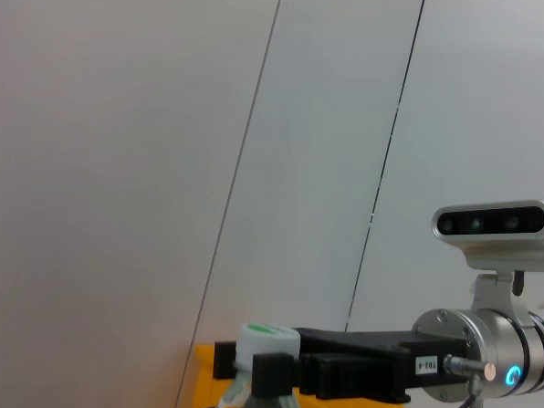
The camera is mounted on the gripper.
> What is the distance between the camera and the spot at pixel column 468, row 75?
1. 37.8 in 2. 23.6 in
1.
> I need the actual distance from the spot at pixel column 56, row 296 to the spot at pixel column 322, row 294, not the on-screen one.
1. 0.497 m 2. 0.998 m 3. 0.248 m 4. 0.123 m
1.
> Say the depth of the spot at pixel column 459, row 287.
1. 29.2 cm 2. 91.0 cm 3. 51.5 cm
2.
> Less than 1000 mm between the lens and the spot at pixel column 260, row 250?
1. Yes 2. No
1.
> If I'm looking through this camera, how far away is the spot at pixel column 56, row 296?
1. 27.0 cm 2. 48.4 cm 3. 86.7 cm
2.
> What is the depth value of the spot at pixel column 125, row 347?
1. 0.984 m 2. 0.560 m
2.
